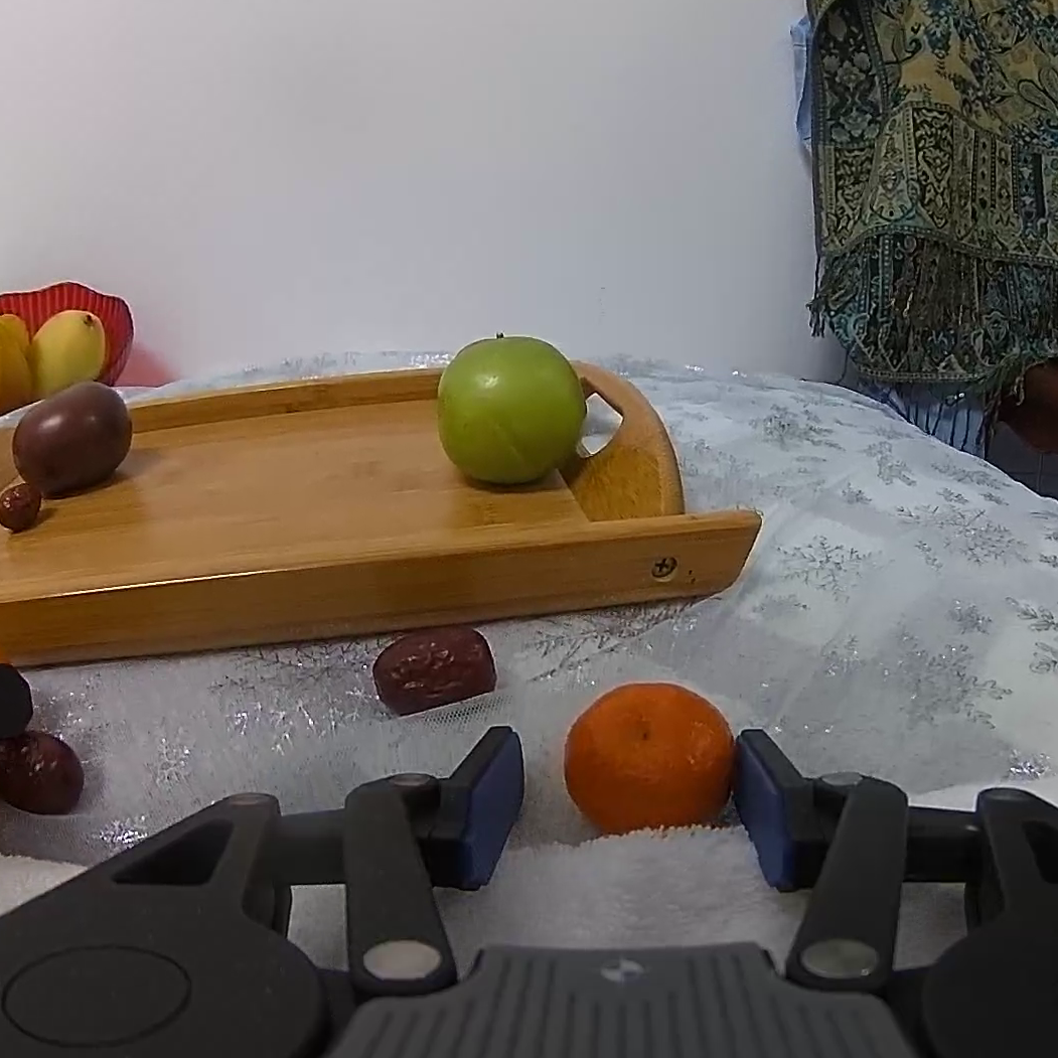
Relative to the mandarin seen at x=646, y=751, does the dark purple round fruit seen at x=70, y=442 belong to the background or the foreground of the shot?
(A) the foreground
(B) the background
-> B
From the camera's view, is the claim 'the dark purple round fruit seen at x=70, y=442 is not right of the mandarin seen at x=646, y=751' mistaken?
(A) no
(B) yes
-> A
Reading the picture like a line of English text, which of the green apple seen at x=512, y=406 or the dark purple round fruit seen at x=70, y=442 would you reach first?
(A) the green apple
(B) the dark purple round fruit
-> B
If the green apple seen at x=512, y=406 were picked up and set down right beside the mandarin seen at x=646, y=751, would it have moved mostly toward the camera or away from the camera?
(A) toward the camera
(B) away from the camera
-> A
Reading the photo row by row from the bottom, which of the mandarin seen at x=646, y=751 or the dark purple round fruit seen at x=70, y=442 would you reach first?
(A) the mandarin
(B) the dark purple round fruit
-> A
